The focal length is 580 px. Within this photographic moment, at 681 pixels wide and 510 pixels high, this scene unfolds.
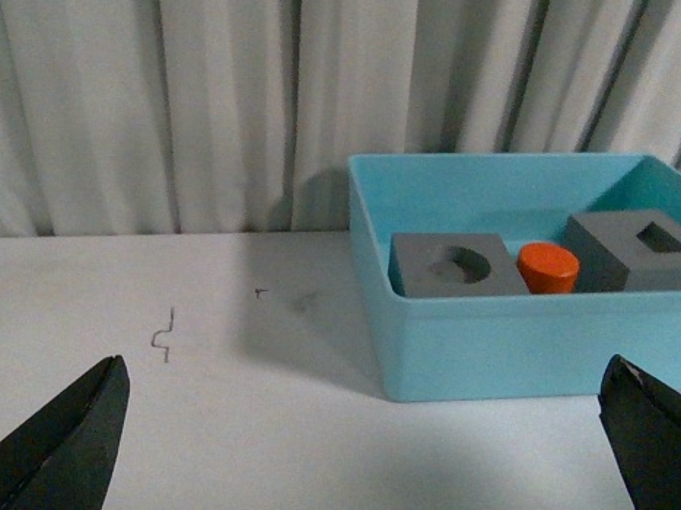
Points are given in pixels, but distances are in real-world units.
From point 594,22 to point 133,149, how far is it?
447mm

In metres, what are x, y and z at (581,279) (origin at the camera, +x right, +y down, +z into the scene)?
(0.209, 0.021, 0.524)

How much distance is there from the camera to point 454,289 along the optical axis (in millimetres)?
428

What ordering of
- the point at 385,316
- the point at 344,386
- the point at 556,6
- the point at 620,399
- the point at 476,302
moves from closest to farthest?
the point at 620,399 < the point at 476,302 < the point at 385,316 < the point at 344,386 < the point at 556,6

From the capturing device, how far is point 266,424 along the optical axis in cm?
41.8

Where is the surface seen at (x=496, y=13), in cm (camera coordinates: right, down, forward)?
(13.8, -21.5, 52.1)

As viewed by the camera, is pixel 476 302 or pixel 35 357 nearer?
pixel 476 302

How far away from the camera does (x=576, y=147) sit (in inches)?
24.63

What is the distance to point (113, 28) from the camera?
0.484 metres

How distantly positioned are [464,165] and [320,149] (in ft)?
0.474

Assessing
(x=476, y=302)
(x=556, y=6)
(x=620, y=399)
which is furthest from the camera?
(x=556, y=6)

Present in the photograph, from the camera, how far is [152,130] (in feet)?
1.812

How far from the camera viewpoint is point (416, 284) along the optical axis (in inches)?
17.06

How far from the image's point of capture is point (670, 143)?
0.639m

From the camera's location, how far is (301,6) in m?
0.497

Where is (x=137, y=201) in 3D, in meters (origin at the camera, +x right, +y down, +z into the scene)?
(-0.215, -0.056, 0.602)

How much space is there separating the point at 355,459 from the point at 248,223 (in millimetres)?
315

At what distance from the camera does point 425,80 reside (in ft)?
1.853

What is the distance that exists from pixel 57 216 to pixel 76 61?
17.9 centimetres

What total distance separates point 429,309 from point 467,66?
0.287 m

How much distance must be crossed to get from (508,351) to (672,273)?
0.549ft

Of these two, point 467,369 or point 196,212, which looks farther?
point 196,212

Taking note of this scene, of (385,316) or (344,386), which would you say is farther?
(344,386)
